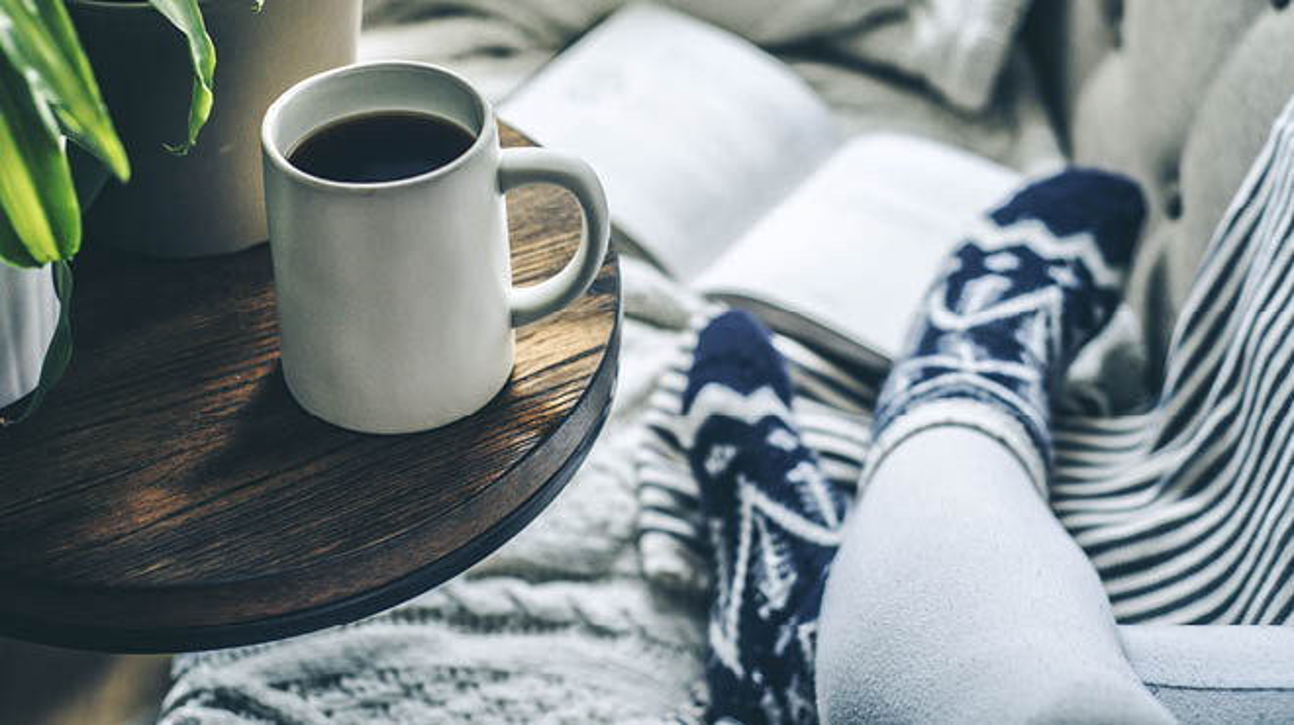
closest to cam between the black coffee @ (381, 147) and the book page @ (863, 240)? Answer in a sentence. Between the black coffee @ (381, 147) and the book page @ (863, 240), the lens is nearest to the black coffee.
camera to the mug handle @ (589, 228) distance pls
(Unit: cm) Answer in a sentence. Along the camera's viewing axis, the mug handle @ (589, 228) is 57.8 cm out.
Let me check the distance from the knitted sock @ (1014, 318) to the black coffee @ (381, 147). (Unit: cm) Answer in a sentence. The knitted sock @ (1014, 318) and the black coffee @ (381, 147) are 39.9 cm apart.
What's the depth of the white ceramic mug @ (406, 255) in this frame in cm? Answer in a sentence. The range from the camera to the white ceramic mug @ (406, 255) is 53.7 cm.
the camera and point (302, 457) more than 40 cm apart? Yep.
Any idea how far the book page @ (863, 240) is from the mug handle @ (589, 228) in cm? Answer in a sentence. The actual distance between the book page @ (863, 240) and the mug handle @ (589, 228) is close to 43.5 cm.
